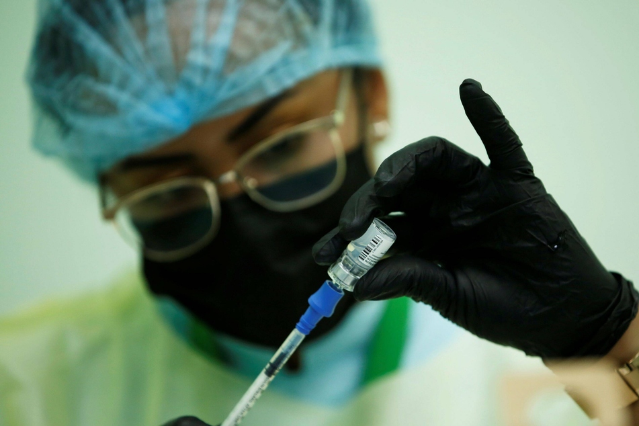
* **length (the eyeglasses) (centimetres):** 12.9
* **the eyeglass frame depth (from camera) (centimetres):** 34.1
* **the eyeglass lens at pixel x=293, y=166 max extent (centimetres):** 5.1
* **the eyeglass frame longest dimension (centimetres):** 13.5
